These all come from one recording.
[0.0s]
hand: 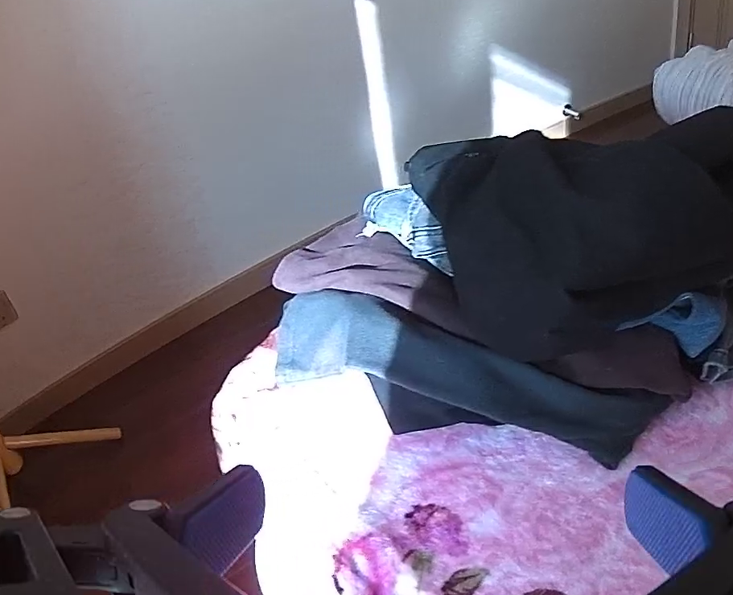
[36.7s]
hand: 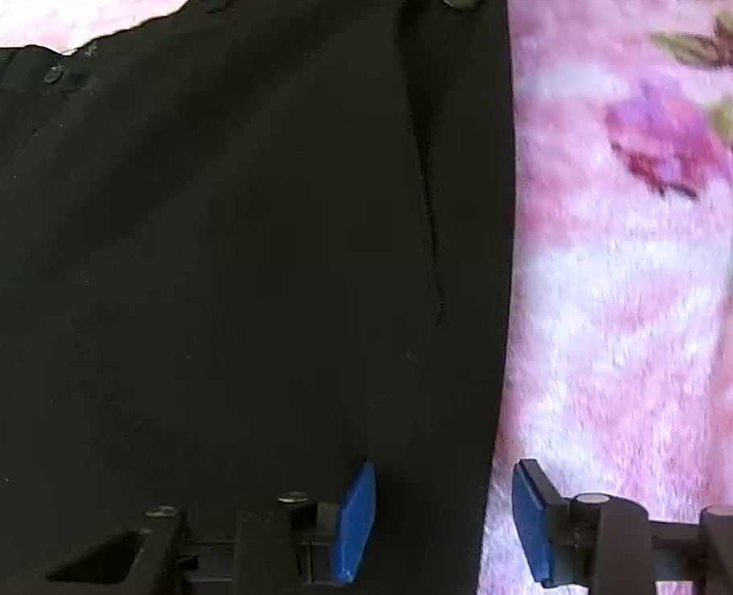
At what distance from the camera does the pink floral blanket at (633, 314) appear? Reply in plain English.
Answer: The depth is 172 millimeters.
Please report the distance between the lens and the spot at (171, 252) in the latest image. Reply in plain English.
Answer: 210 millimeters.
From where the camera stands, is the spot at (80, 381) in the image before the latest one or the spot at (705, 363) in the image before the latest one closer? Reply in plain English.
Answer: That's the spot at (705, 363) in the image before the latest one.
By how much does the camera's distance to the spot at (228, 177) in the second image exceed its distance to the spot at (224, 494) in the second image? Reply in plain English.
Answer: My estimate is 39 millimeters.
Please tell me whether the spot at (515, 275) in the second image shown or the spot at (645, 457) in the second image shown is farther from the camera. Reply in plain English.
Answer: Looks like the spot at (515, 275) in the second image shown.
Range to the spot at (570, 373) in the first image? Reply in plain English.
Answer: Roughly 417 millimeters from the viewpoint.
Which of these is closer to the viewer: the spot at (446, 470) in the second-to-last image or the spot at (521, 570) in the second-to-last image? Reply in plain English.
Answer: The spot at (521, 570) in the second-to-last image is nearer.
